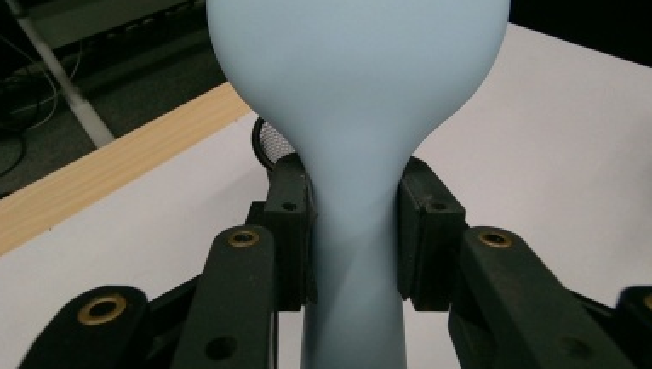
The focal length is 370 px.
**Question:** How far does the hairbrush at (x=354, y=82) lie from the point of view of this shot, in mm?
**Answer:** about 86 mm

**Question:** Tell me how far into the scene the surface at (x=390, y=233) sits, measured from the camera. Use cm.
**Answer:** about 9.6 cm

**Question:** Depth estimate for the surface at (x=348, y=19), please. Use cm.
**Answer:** about 8.0 cm

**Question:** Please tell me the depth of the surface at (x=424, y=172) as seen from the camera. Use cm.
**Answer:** about 10.0 cm

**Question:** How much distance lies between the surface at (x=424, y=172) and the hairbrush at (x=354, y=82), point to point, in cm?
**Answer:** about 3.2 cm

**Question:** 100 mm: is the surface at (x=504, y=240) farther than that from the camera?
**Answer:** nope

